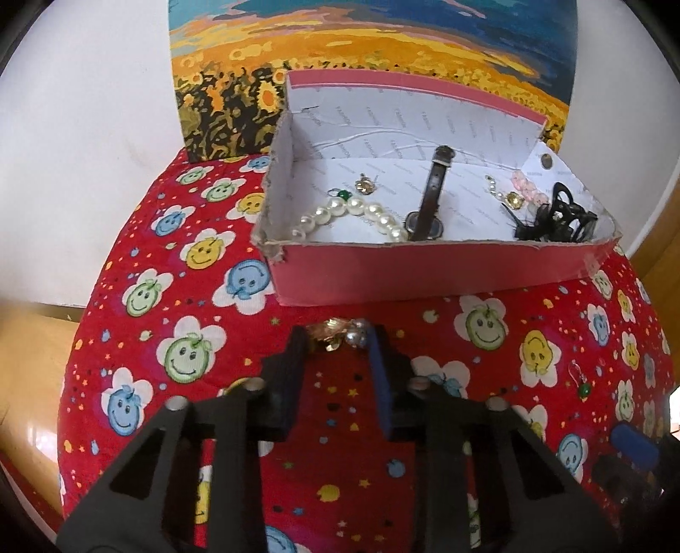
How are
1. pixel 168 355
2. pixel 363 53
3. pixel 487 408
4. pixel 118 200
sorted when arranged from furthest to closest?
pixel 118 200, pixel 363 53, pixel 168 355, pixel 487 408

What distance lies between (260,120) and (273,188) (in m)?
0.15

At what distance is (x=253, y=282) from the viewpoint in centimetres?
14.6

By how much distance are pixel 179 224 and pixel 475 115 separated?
0.29 metres

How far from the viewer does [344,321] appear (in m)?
0.13

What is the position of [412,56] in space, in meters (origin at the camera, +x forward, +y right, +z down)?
(0.184, 0.075, -0.211)

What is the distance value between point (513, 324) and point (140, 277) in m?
0.24

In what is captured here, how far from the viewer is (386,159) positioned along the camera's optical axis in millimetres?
238

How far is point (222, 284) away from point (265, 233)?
0.199 feet

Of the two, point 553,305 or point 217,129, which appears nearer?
point 553,305

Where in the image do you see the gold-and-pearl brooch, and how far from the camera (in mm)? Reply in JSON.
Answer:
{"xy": [340, 334], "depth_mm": 123}

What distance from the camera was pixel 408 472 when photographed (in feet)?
0.28

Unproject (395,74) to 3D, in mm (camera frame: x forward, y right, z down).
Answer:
(169, 50, -165)

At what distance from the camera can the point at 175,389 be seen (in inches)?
4.04

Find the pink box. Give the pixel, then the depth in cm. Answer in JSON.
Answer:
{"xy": [425, 272], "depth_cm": 11.6}

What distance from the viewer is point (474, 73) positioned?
0.624 ft

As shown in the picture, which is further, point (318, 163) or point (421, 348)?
point (318, 163)

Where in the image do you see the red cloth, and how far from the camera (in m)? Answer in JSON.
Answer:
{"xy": [140, 340], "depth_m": 0.116}

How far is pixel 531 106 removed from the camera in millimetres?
206

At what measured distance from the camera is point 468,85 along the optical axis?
20.1 cm
